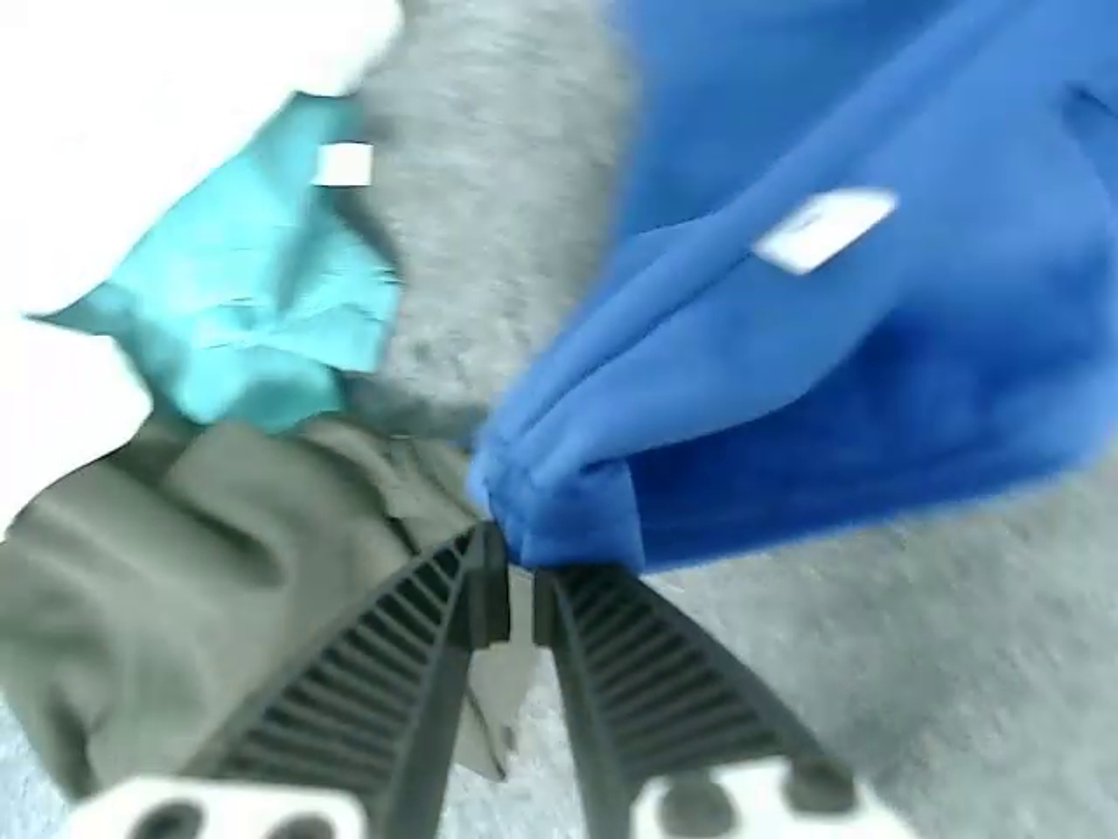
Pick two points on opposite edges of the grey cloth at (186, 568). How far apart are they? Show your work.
Actual size ≈ 13.6 cm
Endpoints: (15, 712), (355, 427)
Size in pixels = √((355 − 15)² + (712 − 427)²) = 444 px
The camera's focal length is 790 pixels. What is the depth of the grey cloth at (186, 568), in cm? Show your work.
Depth = focal length × actual size ÷ size in pixels = 790 × 13.6 ÷ 444 = 24.2 cm
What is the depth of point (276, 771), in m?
0.08
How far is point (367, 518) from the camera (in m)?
0.25
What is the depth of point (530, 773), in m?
0.28
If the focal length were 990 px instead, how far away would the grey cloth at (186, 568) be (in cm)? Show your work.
Depth = focal length × actual size ÷ size in pixels = 990 × 13.6 ÷ 444 = 30.3 cm
